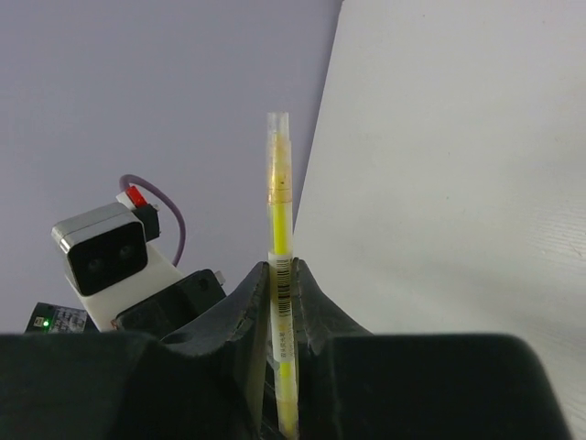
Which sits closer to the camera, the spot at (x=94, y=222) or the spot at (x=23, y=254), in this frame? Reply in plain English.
Of the spot at (x=94, y=222) and the spot at (x=23, y=254), the one in front from the camera's view is the spot at (x=94, y=222).

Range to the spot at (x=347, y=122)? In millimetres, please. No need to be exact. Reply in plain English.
The range from the camera to the spot at (x=347, y=122) is 640mm.

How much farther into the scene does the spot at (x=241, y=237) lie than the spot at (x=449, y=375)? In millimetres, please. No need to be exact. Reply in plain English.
Compared with the spot at (x=449, y=375), the spot at (x=241, y=237) is farther from the lens by 714mm.

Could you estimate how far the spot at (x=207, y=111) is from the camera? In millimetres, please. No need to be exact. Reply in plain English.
The range from the camera to the spot at (x=207, y=111) is 686mm.

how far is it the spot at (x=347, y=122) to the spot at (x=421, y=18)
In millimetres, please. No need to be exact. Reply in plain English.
The spot at (x=421, y=18) lies at a distance from the spot at (x=347, y=122) of about 197mm.

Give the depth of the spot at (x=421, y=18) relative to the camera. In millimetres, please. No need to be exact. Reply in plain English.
From the viewpoint of this photo, the spot at (x=421, y=18) is 494mm away.

